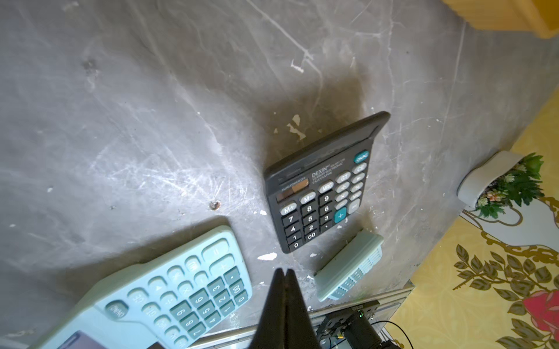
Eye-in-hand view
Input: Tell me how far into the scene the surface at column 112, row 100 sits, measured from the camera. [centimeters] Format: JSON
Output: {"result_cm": 11.5}
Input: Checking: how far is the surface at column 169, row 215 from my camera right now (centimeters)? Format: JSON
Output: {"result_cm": 16.1}
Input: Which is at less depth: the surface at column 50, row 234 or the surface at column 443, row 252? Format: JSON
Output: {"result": "surface at column 50, row 234"}
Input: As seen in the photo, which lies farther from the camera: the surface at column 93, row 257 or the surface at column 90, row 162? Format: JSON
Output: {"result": "surface at column 93, row 257"}
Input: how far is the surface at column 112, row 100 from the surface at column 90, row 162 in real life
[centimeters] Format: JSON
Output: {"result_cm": 4.1}
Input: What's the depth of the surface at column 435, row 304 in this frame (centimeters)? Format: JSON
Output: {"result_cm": 58.6}
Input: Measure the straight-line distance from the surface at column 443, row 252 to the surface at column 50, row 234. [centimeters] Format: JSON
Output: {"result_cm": 82.1}
